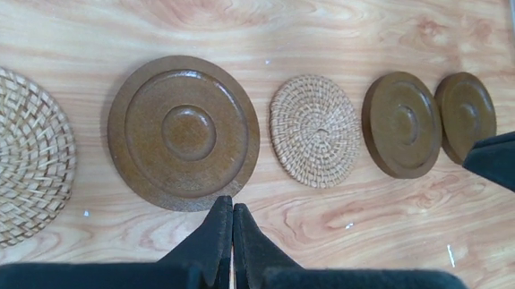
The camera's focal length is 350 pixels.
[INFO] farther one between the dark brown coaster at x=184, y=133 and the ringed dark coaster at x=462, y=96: the ringed dark coaster
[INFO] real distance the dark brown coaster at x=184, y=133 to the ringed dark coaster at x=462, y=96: 345mm
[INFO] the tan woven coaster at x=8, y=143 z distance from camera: 199mm
